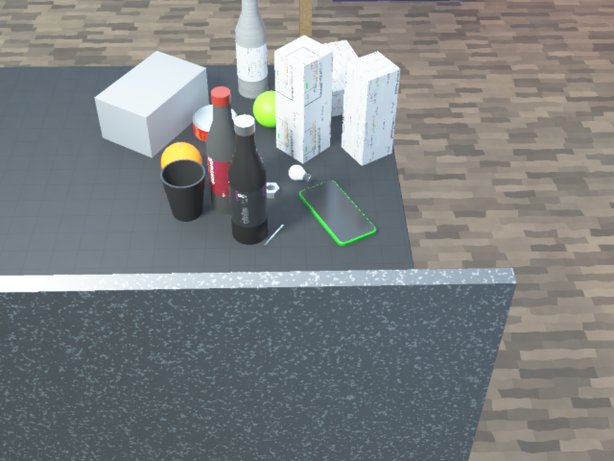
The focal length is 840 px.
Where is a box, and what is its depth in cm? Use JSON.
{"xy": [369, 107], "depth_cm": 144.8}
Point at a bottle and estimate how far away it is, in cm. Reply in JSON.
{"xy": [221, 148], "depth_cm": 133.9}
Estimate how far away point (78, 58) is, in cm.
320.3
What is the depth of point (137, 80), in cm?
156.2
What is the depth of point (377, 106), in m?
1.457
